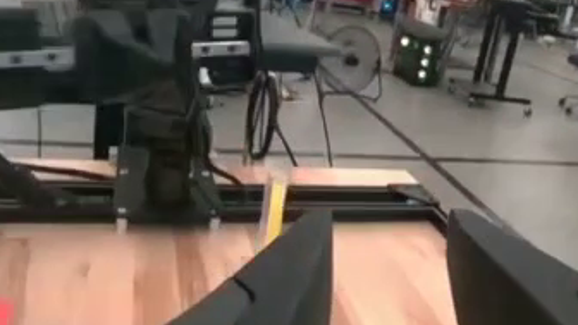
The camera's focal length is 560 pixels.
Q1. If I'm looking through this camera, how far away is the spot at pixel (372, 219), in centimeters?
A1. 77.2

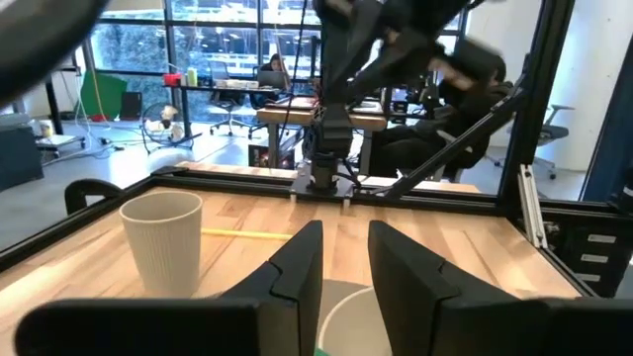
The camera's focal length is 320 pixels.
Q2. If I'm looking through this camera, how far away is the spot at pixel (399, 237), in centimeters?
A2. 9.0

